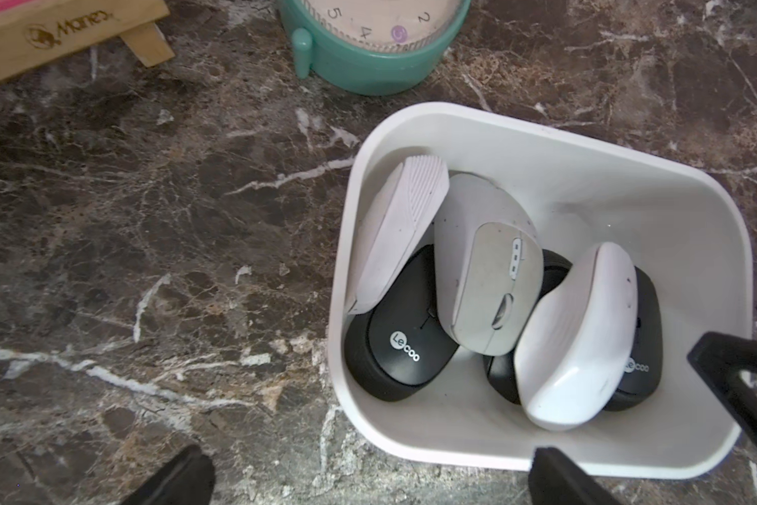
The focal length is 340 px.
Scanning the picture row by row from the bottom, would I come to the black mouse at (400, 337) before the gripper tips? No.
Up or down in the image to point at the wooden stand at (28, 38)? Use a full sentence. In the camera picture, the vertical way to aim at the wooden stand at (28, 38) is up.
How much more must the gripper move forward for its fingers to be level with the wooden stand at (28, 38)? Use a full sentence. The axial distance from the jaws to the wooden stand at (28, 38) is 0.116m.
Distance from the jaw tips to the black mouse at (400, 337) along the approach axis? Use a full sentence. Measured along the approach axis, the fingertips are short of the black mouse at (400, 337) by 0.094m.
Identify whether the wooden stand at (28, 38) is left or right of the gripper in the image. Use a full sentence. The side of the gripper that the wooden stand at (28, 38) is on is the left.
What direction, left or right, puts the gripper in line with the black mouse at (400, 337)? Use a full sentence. For alignment with the black mouse at (400, 337), the direction of travel is right.
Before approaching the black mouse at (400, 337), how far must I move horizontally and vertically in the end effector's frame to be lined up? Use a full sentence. The sideways and vertical offset from the gripper's axis to the black mouse at (400, 337) is 0.017m right and 0.030m down.
